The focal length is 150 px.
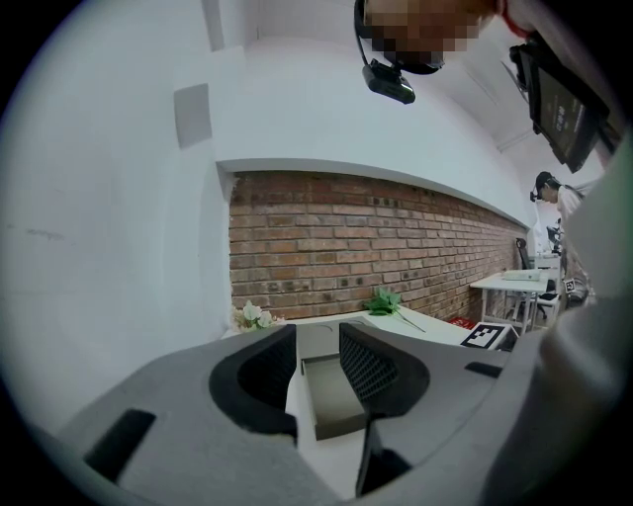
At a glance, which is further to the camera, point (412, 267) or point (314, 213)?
point (412, 267)

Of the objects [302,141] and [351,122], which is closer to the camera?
[302,141]

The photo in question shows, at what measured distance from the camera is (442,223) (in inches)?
34.11

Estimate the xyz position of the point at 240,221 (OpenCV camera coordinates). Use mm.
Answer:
(-342, -134, 622)

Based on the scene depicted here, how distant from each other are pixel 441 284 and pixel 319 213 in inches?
36.43

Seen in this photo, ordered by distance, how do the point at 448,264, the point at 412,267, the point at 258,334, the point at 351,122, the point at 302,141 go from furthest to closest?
the point at 448,264 > the point at 412,267 > the point at 351,122 > the point at 302,141 > the point at 258,334

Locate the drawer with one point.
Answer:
(331, 400)

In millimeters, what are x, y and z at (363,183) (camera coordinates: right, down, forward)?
(257, -376, 757)

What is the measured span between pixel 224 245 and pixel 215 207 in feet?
0.54

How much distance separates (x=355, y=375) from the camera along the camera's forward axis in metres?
0.07

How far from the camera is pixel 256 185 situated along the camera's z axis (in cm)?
64.9

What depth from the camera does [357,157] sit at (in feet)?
1.92

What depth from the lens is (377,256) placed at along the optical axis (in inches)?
28.91

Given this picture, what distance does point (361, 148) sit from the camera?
591mm

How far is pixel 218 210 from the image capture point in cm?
53.1

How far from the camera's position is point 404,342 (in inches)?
2.50

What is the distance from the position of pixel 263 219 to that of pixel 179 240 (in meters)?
0.35

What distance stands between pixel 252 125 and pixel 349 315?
955mm
